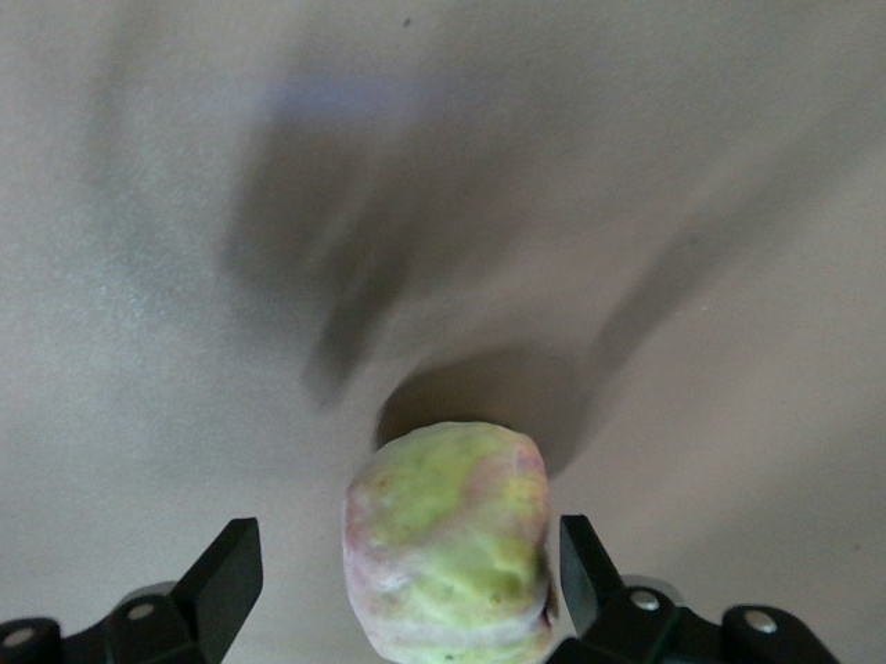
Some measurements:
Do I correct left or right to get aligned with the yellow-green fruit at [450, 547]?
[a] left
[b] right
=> [b] right
